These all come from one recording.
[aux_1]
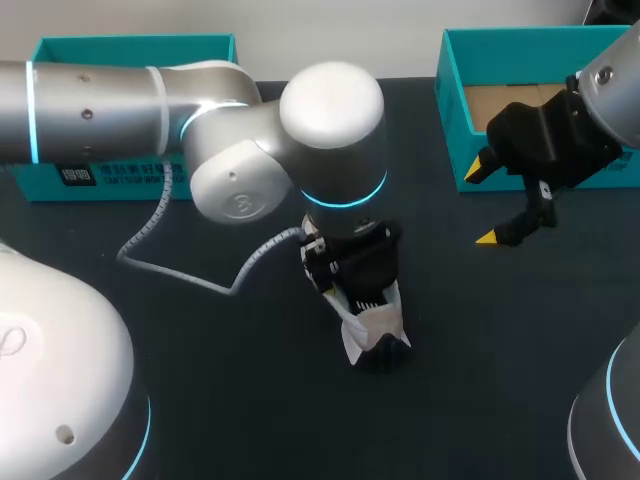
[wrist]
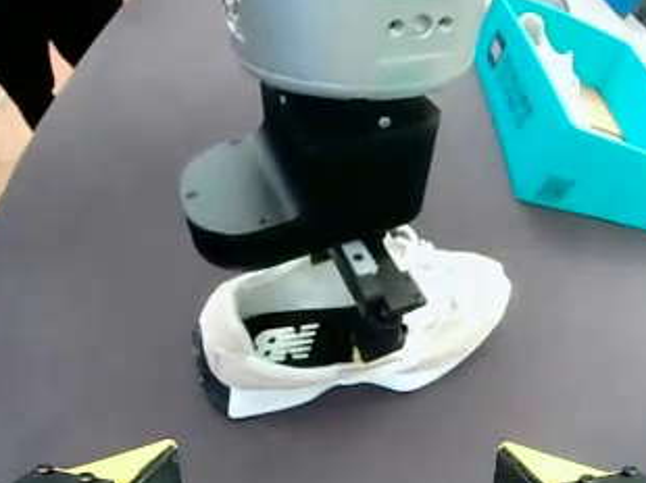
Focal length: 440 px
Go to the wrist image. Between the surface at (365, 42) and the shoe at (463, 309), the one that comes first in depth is the surface at (365, 42).
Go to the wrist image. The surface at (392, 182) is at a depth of 0.190 metres.
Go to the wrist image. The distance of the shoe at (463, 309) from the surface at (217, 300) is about 0.198 metres.
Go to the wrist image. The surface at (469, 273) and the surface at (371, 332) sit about 0.164 metres from each other.
